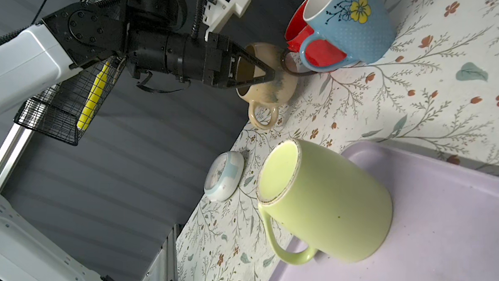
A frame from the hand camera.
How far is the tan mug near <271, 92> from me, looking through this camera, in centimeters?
46.1 centimeters
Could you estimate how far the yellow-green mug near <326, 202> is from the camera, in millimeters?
214 millimeters
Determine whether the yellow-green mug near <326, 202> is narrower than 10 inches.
yes
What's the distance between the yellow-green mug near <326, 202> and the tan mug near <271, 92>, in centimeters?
28.7 centimeters
